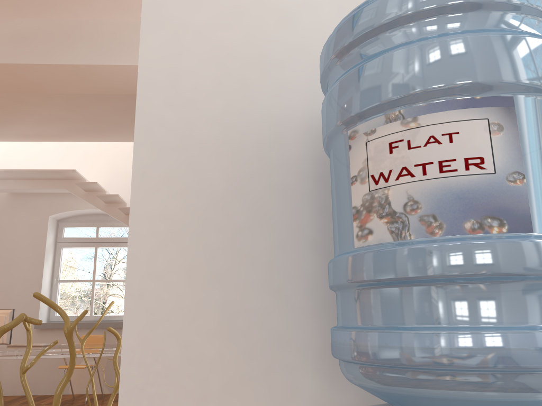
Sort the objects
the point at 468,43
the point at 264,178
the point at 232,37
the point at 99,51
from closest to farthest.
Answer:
1. the point at 468,43
2. the point at 264,178
3. the point at 232,37
4. the point at 99,51

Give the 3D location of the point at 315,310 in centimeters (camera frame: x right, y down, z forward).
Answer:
(9, 21, 92)

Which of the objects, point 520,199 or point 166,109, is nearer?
point 520,199

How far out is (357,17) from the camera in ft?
2.16

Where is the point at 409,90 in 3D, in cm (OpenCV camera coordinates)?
(17, -14, 58)

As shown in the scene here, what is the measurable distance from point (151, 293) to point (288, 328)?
0.27 meters

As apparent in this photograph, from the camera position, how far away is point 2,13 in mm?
3682

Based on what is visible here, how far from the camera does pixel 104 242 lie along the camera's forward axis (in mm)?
7601

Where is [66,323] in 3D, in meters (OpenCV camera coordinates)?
(-0.48, 0.28, 1.10)

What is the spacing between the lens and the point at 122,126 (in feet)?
19.2

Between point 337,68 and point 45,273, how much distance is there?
24.6 feet

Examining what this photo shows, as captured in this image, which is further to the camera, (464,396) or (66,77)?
(66,77)

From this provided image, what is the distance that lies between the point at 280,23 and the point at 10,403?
6.79 m

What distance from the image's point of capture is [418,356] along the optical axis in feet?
1.70

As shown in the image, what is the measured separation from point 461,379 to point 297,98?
0.68 metres

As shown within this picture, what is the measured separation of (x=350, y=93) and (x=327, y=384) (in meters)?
0.55

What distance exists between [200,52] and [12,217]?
7380 mm

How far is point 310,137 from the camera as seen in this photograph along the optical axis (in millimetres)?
1002

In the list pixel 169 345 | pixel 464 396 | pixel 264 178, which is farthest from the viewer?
pixel 264 178

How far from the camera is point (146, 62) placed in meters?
1.02

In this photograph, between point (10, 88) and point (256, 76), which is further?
point (10, 88)

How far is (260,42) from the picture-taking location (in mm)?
1050

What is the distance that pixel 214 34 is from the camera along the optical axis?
1048 mm
